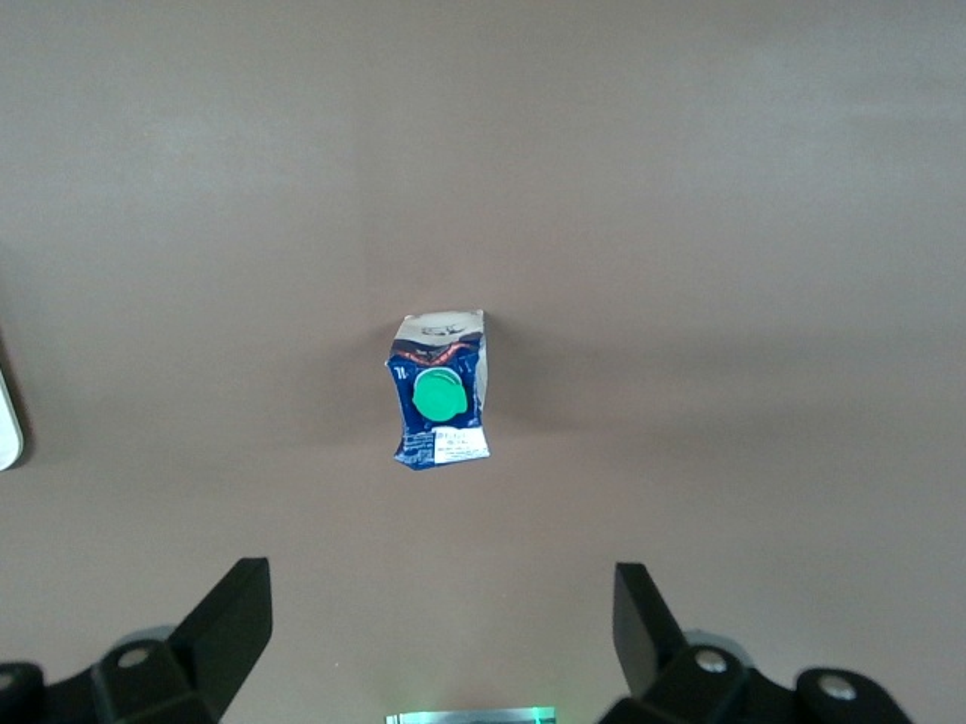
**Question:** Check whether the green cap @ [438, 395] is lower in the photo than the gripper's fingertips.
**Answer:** no

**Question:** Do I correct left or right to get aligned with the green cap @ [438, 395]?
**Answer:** left

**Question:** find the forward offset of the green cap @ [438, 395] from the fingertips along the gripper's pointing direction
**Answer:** ~21.1cm

